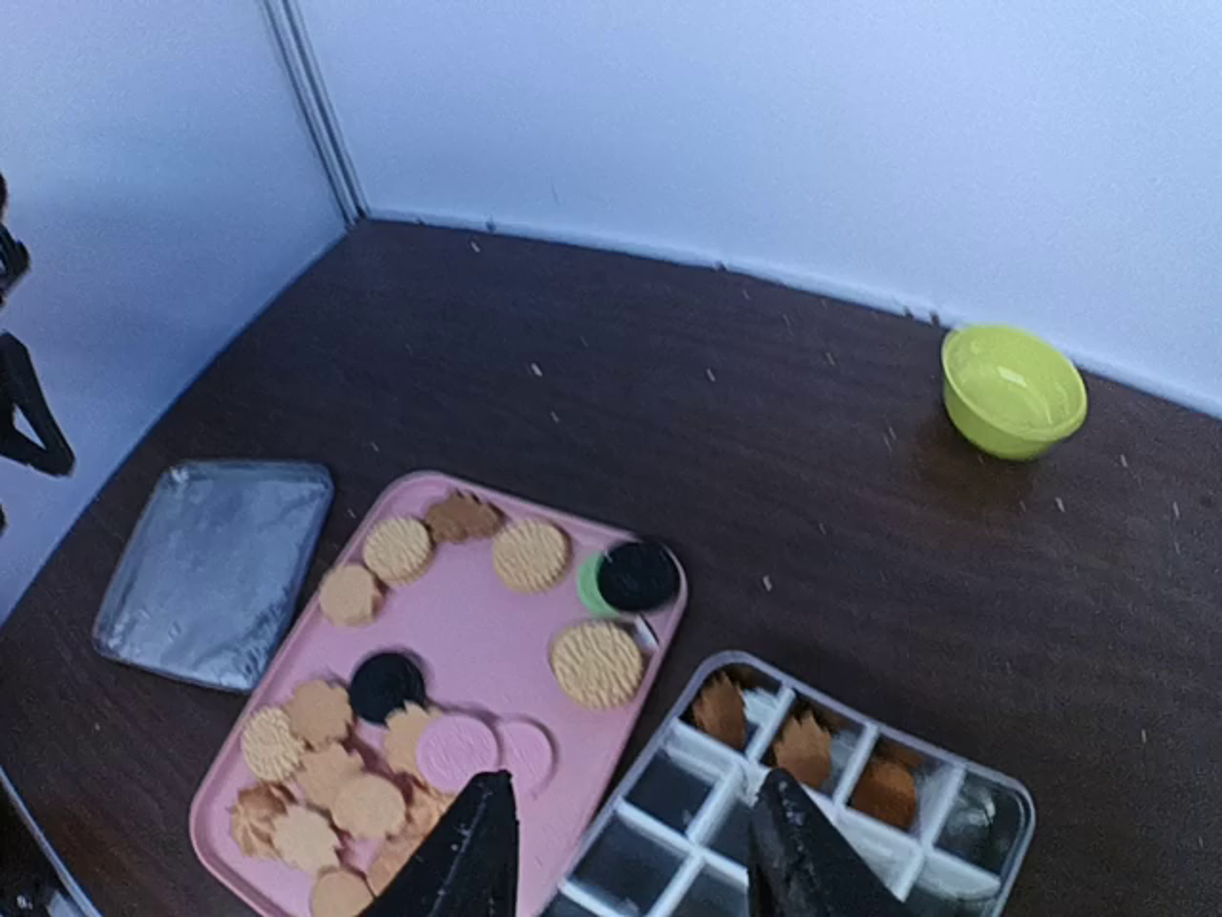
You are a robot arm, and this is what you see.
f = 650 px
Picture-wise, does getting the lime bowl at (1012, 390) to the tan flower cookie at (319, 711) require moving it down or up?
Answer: Down
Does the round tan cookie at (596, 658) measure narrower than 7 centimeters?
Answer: Yes
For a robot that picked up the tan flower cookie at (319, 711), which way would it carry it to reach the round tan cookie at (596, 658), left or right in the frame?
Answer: Right
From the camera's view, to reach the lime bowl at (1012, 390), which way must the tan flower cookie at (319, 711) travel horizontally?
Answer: Right
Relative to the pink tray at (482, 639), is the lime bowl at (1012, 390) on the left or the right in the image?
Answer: Right
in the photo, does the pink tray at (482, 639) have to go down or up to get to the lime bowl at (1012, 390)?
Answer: Up
